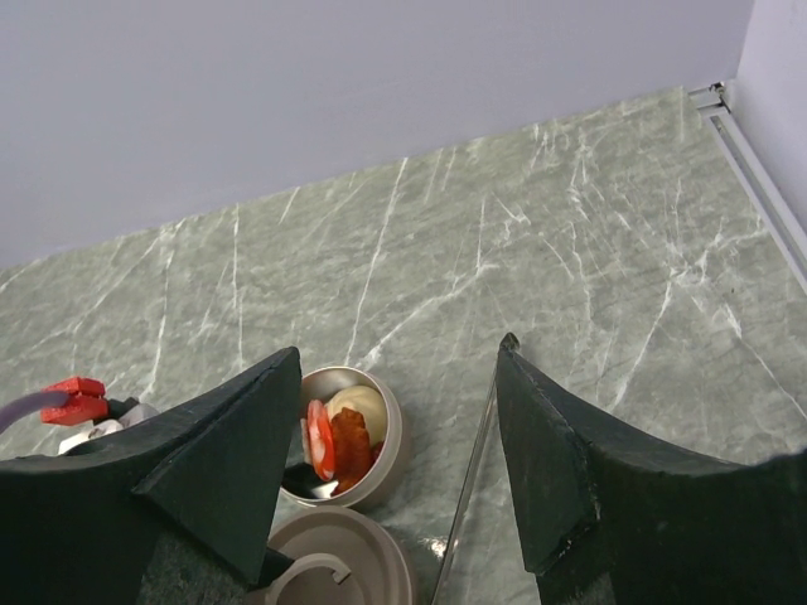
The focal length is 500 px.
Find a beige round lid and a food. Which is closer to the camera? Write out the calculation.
Beige round lid: at (348, 561), depth: about 32.8 cm
Food: at (346, 427), depth: about 38.3 cm
Comparison: 32.8 < 38.3
Answer: beige round lid
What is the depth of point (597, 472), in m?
0.07
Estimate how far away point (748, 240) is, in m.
0.43
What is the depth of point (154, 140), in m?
0.60
